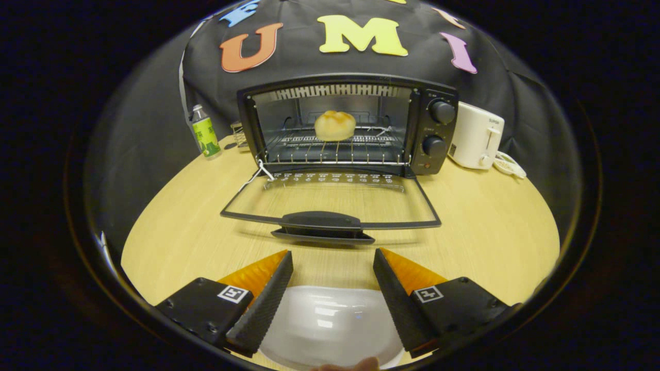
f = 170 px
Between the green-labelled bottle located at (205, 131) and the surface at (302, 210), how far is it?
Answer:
41.2 centimetres or so.
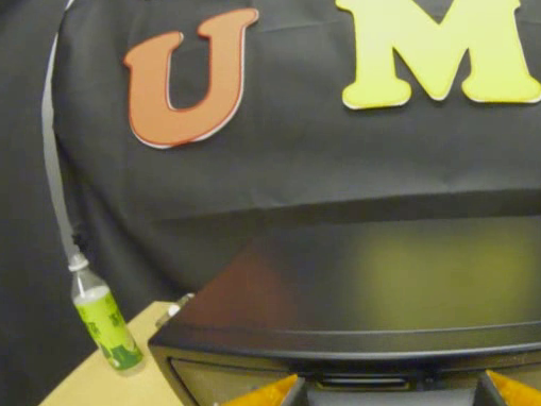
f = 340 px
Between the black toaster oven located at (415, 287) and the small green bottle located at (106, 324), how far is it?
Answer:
40.9 centimetres or so.
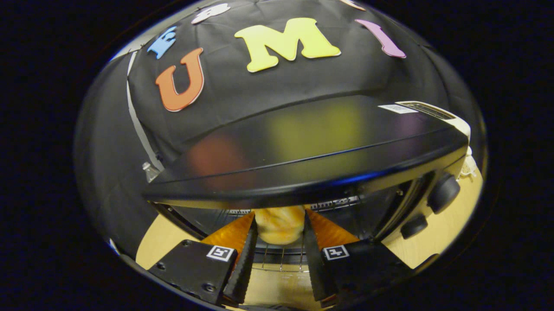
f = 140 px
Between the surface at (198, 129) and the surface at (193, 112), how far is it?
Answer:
8.6 centimetres or so.
